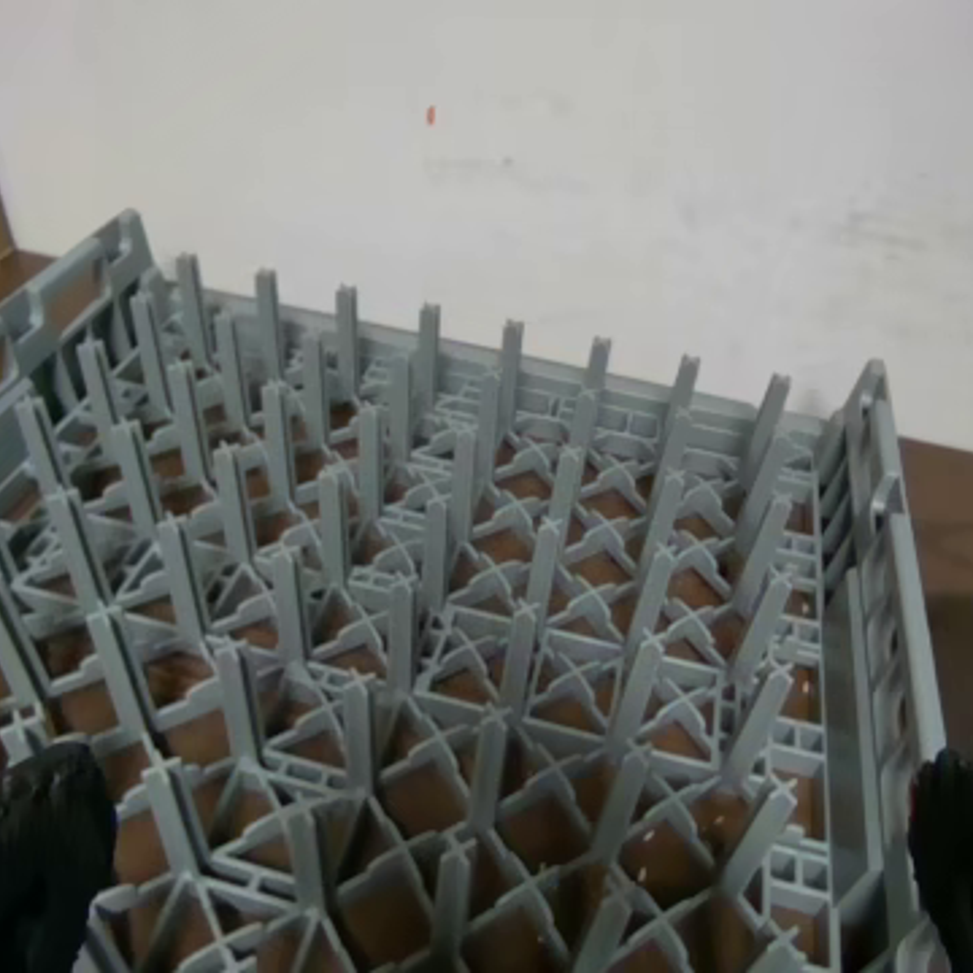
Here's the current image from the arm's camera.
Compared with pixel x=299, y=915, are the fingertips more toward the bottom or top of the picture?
Top
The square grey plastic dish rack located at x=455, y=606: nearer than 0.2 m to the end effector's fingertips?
No
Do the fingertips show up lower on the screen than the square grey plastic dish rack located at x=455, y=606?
Yes
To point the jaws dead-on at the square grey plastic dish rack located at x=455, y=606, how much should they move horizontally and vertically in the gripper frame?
0.024 m left, then 0.183 m down
